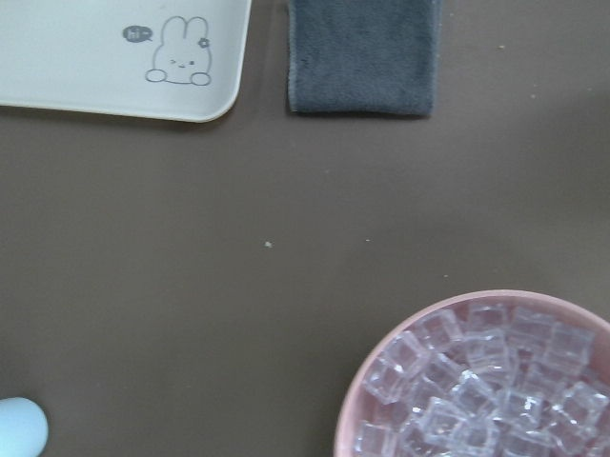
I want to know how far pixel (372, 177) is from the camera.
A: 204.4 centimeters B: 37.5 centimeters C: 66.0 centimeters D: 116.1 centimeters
B: 37.5 centimeters
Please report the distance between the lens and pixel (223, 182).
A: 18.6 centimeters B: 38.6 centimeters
B: 38.6 centimeters
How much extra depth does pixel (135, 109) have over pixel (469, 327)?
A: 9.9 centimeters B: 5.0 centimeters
A: 9.9 centimeters
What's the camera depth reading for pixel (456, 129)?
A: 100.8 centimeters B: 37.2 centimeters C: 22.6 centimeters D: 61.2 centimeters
B: 37.2 centimeters
